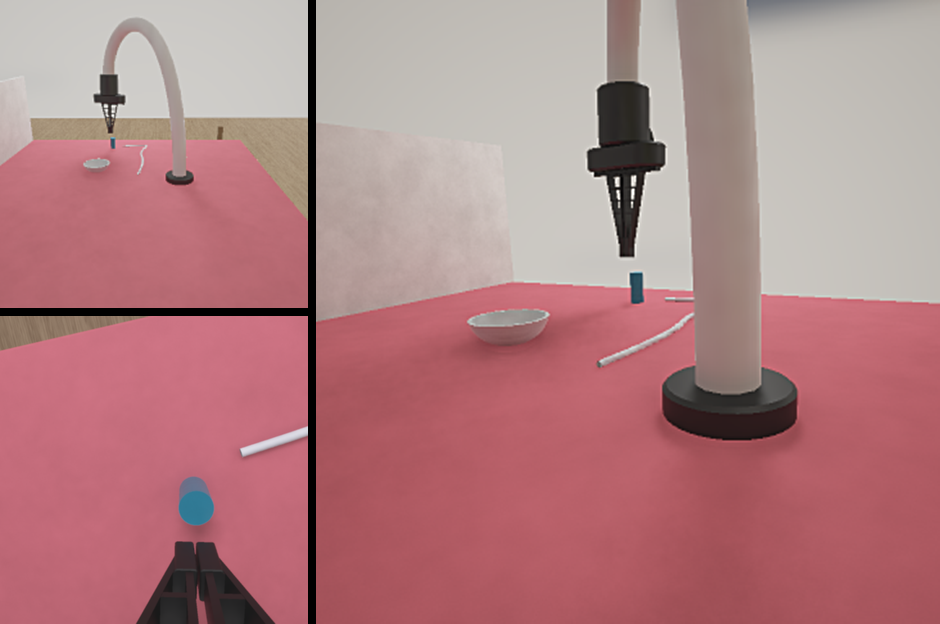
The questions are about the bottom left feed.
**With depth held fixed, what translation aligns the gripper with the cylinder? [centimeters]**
Right 0.2 cm; up 2.1 cm

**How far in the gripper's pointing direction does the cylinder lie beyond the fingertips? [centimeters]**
2.4 cm

